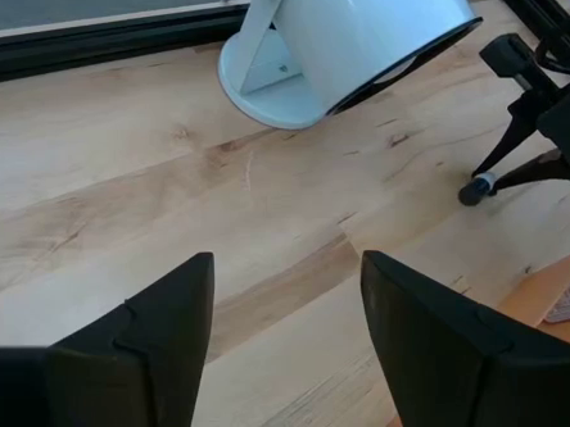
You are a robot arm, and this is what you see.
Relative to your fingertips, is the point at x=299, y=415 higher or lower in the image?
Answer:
Lower.
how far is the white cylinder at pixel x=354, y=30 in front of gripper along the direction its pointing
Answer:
15.3 cm.
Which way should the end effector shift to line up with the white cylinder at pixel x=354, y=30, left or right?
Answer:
Right.
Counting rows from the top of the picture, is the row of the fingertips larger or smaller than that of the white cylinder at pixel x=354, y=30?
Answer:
Larger.
